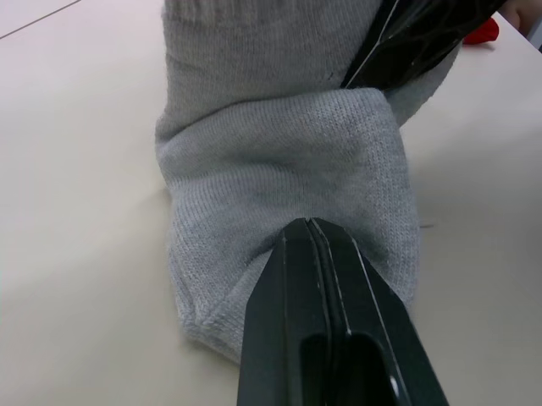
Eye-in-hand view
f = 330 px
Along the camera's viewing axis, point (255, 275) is 0.091 m out.
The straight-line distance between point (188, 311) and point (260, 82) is 0.063 m.
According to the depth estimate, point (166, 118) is 0.105 m from the camera.
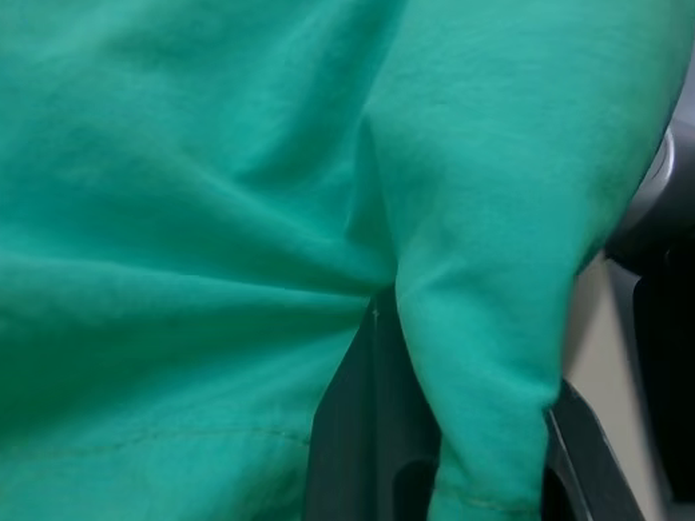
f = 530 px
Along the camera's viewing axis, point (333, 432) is 0.061 m out.
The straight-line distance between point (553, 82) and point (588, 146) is 0.010 m.
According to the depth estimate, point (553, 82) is 0.069 m from the camera.
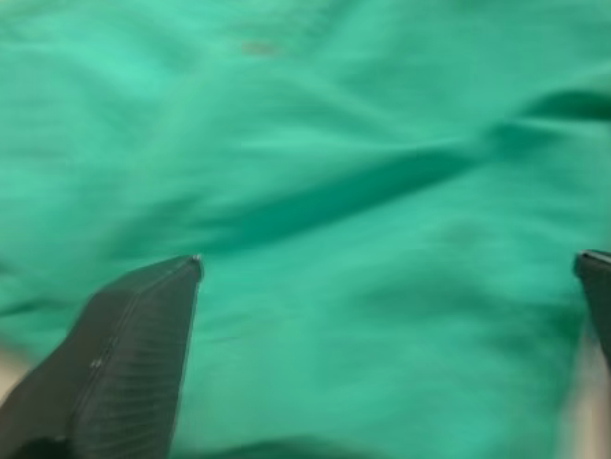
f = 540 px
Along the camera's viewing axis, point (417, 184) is 0.175 m out.
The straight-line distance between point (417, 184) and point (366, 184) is 0.017 m.
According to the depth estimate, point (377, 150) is 0.176 m from the camera.
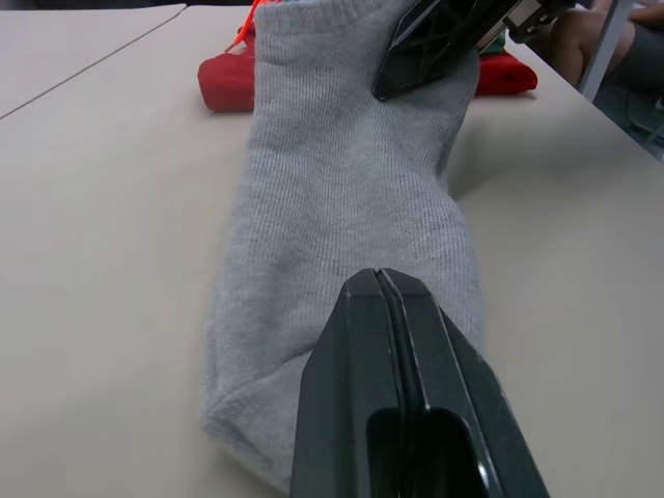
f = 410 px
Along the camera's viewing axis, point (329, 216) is 0.128 m out.
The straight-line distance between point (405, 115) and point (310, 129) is 0.039 m.
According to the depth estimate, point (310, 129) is 0.148 m from the camera.
